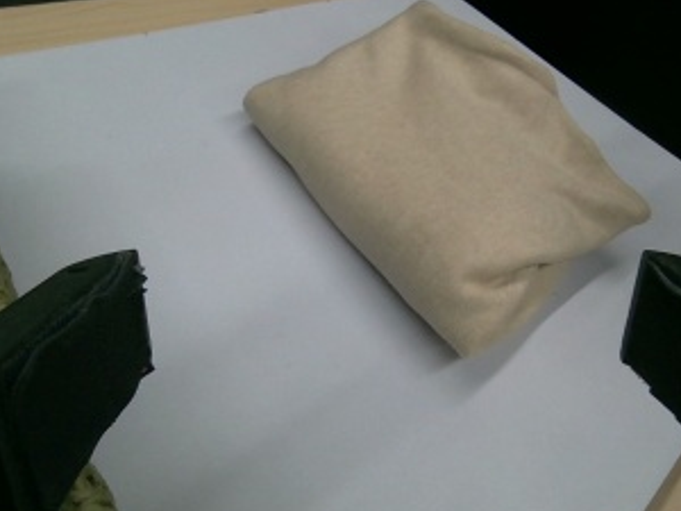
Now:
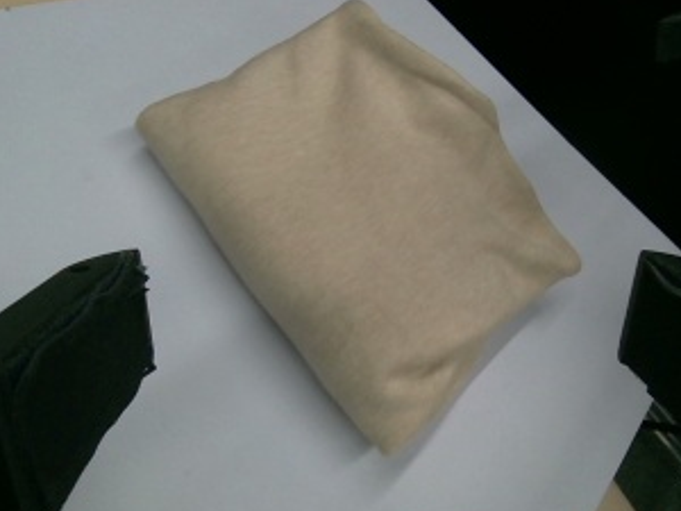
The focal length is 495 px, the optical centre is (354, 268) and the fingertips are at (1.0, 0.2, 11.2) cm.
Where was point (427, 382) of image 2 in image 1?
[501, 290]
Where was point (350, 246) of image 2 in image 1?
[425, 179]
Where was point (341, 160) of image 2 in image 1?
[415, 118]
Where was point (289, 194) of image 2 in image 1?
[371, 142]
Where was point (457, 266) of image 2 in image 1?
[524, 199]
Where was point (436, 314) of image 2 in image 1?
[506, 231]
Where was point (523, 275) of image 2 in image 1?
[590, 219]
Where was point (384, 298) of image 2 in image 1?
[457, 216]
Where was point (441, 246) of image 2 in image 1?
[508, 183]
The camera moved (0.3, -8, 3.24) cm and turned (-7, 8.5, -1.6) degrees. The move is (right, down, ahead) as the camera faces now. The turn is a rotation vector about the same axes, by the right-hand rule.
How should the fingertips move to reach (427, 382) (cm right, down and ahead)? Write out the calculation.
Match in image 1: (501, 290)
Lens distortion: small
Corrected for the turn = (501, 290) rotated by (7, -8.5, 1.6) degrees = (424, 233)
Shift in y = 233 − 382 = -149 px
Pixels from centre = 233 − 268 = -35 px
Depth = (focal length × move down − pixels from centre × move ahead) ÷ shift = (495 × (-8) − (-35) × 3.24) ÷ (-149) = (-3960 − (-113.4)) ÷ (-149) = -3846.6 ÷ (-149) = 25.8 cm
Right of the camera = (x − centre x) × depth ÷ focal length = (427 − 354) × 25.8 ÷ 495 = 3.8 cm
Down from the camera = (y − centre y) × depth ÷ focal length = (382 − 268) × 25.8 ÷ 495 = 5.9 cm
Offset = (right, down, depth) − fingertips = (3.8, 5.9, 25.8) − (1.0, 0.2, 11.2) = (2.8, 5.7, 14.6) cm
If I closed now, would that point be between the fingertips? no
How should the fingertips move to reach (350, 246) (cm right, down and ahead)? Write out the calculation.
Match in image 1: (425, 179)
Lens distortion: small
Corrected for the turn = (425, 179) rotated by (7, -8.5, 1.6) degrees = (355, 117)
Shift in y = 117 − 246 = -129 px
Pixels from centre = 117 − 268 = -151 px
Depth = (focal length × move down − pixels from centre × move ahead) ÷ shift = (495 × (-8) − (-151) × 3.24) ÷ (-129) = (-3960 − (-489.24)) ÷ (-129) = -3470.76 ÷ (-129) = 26.9 cm
Right of the camera = (x − centre x) × depth ÷ focal length = (350 − 354) × 26.9 ÷ 495 = -0.2 cm
Down from the camera = (y − centre y) × depth ÷ focal length = (246 − 268) × 26.9 ÷ 495 = -1.2 cm
Offset = (right, down, depth) − fingertips = (-0.2, -1.2, 26.9) − (1.0, 0.2, 11.2) = (-1.2, -1.4, 15.7) cm
If I closed now, would that point be between the fingertips? no
